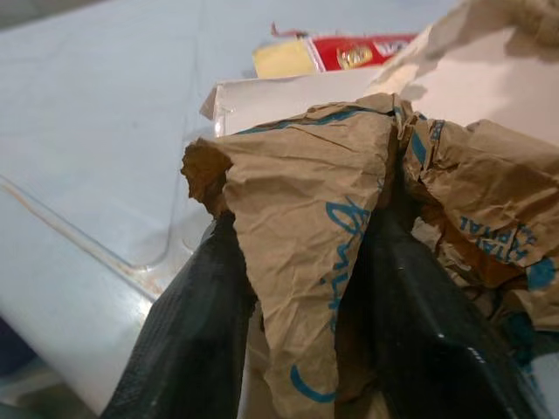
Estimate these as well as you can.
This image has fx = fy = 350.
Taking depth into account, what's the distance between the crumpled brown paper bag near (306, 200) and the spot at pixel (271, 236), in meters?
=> about 0.011 m
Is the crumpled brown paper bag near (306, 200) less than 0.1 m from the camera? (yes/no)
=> yes
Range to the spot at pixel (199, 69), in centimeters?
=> about 24.7 cm
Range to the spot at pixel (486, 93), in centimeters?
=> about 15.9 cm
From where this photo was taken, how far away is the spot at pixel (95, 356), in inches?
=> about 4.6 in
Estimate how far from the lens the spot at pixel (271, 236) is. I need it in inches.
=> about 2.7 in
